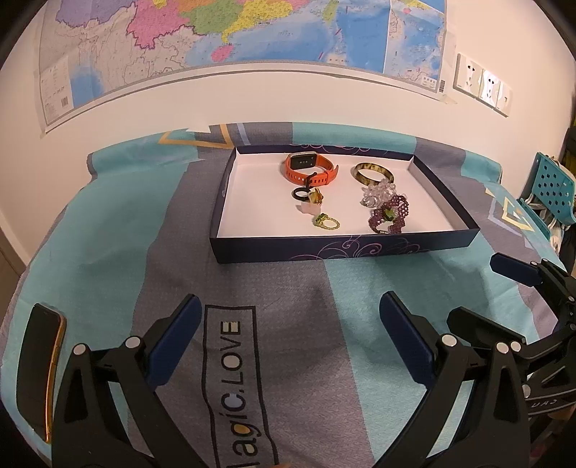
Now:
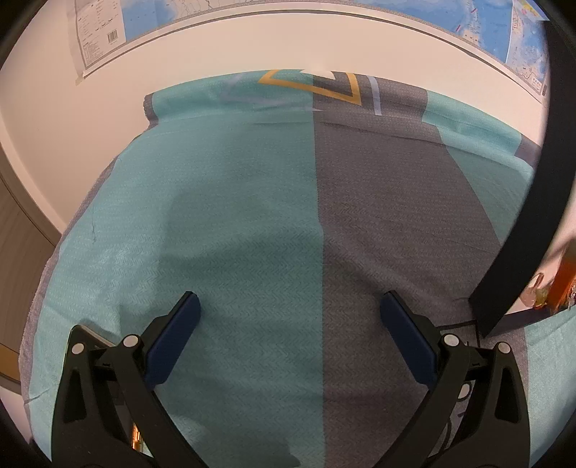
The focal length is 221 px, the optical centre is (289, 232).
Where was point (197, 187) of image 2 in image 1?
[104, 226]
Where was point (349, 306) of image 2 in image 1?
[152, 289]
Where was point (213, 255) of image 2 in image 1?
[101, 263]
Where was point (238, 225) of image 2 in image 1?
[116, 247]
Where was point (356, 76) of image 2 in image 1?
[228, 126]
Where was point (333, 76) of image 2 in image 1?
[209, 130]
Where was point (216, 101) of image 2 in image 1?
[132, 160]
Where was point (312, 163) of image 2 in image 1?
[166, 206]
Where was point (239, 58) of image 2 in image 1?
[146, 124]
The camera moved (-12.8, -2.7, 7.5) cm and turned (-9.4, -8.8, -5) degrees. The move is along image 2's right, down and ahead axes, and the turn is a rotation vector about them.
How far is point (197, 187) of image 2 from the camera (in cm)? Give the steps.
Match in image 1: (104, 226)
Lens distortion: too large to triangulate
Estimated depth ≈ 16.5 cm
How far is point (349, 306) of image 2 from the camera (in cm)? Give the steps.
Match in image 1: (152, 289)
Lens distortion: too large to triangulate
Estimated depth ≈ 10.9 cm
